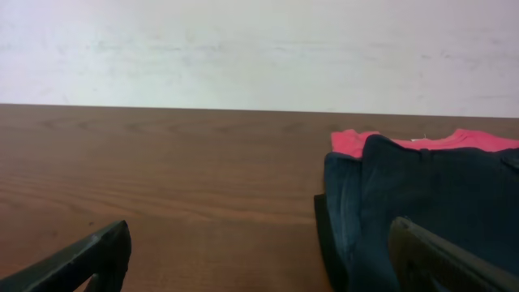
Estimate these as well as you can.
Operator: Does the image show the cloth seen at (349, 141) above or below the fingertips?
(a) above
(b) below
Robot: a
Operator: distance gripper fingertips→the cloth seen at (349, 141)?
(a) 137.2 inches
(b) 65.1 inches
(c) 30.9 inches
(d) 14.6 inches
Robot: d
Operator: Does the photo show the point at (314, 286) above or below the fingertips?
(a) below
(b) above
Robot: a
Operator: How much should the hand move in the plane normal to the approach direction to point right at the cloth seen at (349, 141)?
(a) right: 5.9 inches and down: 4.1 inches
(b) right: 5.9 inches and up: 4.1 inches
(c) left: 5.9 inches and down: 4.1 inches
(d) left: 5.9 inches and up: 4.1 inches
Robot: a
